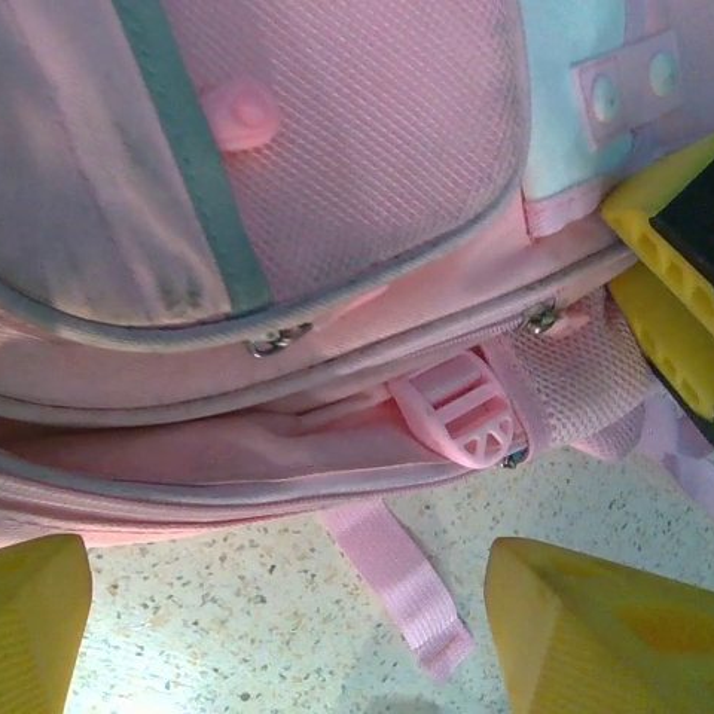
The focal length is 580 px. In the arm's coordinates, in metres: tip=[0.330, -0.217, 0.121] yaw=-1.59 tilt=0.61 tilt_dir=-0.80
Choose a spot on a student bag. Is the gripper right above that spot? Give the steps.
Student bag: pixel (368, 149)
Going straight down, the gripper lands at: (197, 490)
Error right in the picture ≈ 0.035 m
Error up in the picture ≈ 0.078 m
Picture right, in the arm's axes = (cos(yaw), sin(yaw)) = (cos(-1.59), sin(-1.59)) = (-0.019, -1.000)
Picture up, in the arm's axes = (-sin(yaw), cos(yaw)) = (1.000, -0.019)
Move = error right × picture right + error up × picture up = 0.035 × (-0.019, -1.000) + 0.078 × (1.000, -0.019) = (0.077, -0.036) m
Goal = tip + move = (0.330, -0.217) + (0.077, -0.036) = (0.407, -0.253) m
Distance to move = √(0.077² + (-0.036)²) = 0.085 m
Lined up (within 0.02 m)? 0.085 ≥ 0.02, so no
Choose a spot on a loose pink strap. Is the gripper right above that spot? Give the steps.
Loose pink strap: pixel (405, 588)
Going straight down, the gripper lands at: (197, 490)
Error right in the picture ≈ 0.106 m
Error up in the picture ≈ -0.070 m
Picture right, in the arm's axes = (cos(yaw), sin(yaw)) = (cos(-1.59), sin(-1.59)) = (-0.019, -1.000)
Picture up, in the arm's axes = (-sin(yaw), cos(yaw)) = (1.000, -0.019)
Move = error right × picture right + error up × picture up = 0.106 × (-0.019, -1.000) + (-0.070) × (1.000, -0.019) = (-0.072, -0.105) m
Goal = tip + move = (0.330, -0.217) + (-0.072, -0.105) = (0.258, -0.322) m
Distance to move = √((-0.072)² + (-0.105)²) = 0.127 m
Lined up (within 0.02 m)? 0.127 ≥ 0.02, so no
